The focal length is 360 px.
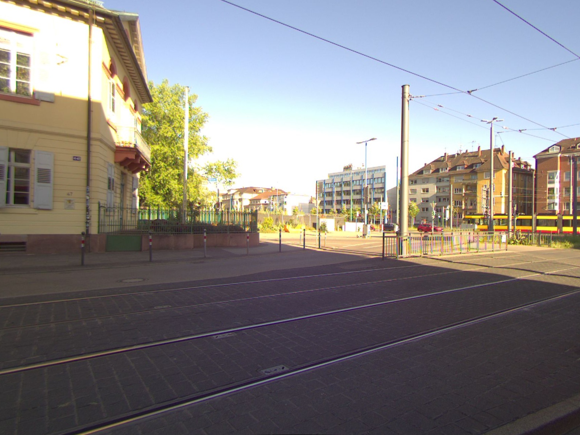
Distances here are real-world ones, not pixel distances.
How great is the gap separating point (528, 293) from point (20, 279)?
10.9m

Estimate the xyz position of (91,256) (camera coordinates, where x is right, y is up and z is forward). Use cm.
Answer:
(-686, -128, 1250)

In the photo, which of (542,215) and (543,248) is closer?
(543,248)

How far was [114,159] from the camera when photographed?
16774 mm

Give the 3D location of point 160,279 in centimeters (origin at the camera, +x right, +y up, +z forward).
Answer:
(-285, -132, 793)

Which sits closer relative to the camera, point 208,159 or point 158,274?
point 158,274

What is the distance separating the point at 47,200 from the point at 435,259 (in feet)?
46.5

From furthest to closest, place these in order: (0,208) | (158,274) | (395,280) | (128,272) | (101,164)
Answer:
(101,164) → (0,208) → (128,272) → (158,274) → (395,280)

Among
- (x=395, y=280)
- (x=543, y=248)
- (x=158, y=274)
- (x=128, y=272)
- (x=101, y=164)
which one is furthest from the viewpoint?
(x=543, y=248)

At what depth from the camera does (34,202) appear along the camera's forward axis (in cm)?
1315

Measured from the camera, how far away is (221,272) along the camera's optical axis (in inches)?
368

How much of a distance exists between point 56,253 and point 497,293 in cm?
1387

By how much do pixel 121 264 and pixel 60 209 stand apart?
4.46 meters

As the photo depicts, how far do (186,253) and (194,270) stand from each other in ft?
12.9

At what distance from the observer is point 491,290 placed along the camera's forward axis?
7.08 metres

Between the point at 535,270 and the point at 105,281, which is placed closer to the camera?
the point at 105,281

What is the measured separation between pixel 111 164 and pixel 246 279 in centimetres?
1149

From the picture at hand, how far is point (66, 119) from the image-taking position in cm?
1362

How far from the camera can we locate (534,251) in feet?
53.0

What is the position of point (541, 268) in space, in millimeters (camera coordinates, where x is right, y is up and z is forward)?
(7401, -1450, 10322)

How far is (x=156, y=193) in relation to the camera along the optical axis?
54.8 meters

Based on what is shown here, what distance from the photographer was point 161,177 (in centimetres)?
5548

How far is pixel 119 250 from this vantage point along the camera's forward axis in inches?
548
